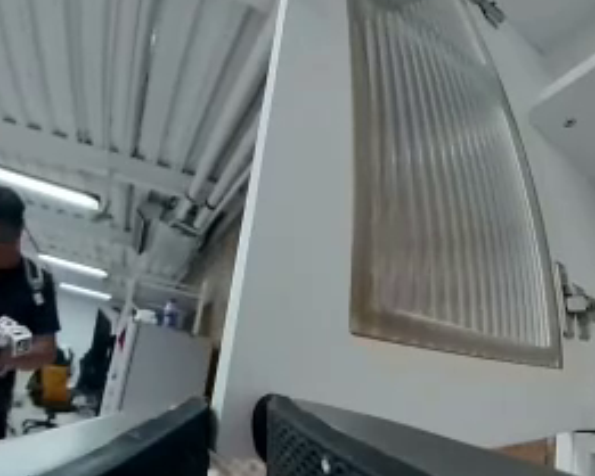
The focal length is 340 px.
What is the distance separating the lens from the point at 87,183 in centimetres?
305.6

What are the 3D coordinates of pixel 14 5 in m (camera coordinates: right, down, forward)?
(-1.572, -1.374, 1.345)

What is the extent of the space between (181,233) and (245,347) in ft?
10.957

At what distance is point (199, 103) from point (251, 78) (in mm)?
862

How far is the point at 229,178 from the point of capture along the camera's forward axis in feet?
7.285

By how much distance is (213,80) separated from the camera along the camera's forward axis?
1974mm

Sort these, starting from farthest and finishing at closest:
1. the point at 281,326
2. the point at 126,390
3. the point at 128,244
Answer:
the point at 128,244 → the point at 126,390 → the point at 281,326

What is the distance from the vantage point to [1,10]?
1.351 metres

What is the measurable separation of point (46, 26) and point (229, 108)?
128.7cm

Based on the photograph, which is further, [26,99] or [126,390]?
[26,99]

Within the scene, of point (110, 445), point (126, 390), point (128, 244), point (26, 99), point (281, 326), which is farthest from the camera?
point (128, 244)

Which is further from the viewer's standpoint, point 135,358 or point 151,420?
point 135,358

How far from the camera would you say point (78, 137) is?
253.0 centimetres

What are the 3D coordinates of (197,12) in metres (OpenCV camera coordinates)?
(-0.479, -1.171, 1.536)

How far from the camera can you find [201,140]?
2526 millimetres

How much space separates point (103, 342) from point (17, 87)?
2.647m

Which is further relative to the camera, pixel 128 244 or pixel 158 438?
pixel 128 244

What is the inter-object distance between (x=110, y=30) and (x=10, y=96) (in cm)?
127.1

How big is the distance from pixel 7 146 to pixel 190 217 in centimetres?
180.1

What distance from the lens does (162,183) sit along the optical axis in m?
2.879

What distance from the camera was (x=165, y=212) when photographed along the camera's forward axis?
127.15 inches

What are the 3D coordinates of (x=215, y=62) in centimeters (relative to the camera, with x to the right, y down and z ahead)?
(-45.1, -102.9, 184.0)

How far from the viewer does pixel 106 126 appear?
7.871ft
